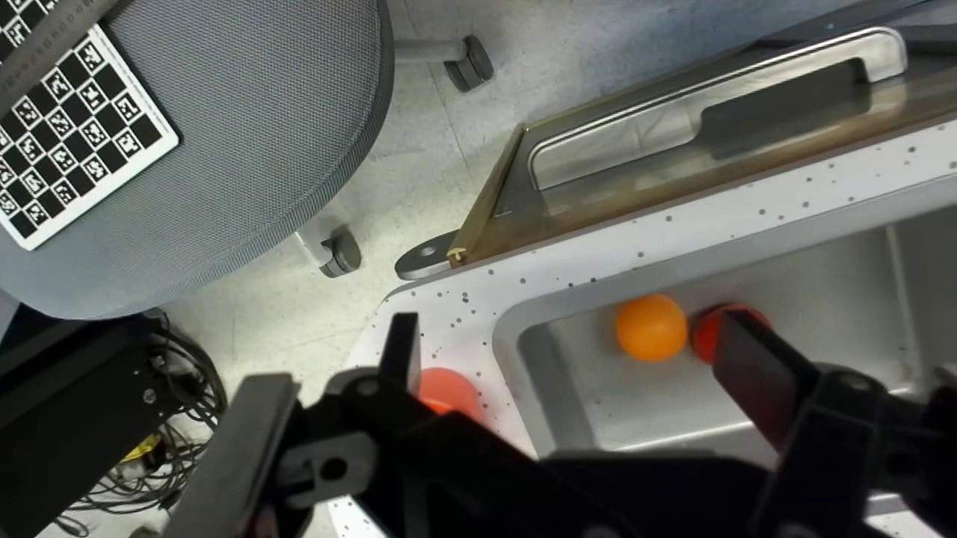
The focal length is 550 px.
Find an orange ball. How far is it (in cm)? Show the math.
Location: (649, 318)
Opposite edges: (617, 338), (685, 319)
Span in the image = √((685 - 617)² + (338 - 319)²) = 71 px
Actual span ≈ 3.9 cm
Depth = focal length · actual span / span in the image = 550 · 3.9 / 71 = 30.2 cm
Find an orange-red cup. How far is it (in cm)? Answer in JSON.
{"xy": [446, 391], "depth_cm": 31.4}
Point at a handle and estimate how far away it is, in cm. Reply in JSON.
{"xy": [656, 125], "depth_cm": 36.5}
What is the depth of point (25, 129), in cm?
41.5
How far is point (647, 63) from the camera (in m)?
0.74
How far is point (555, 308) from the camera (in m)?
0.30
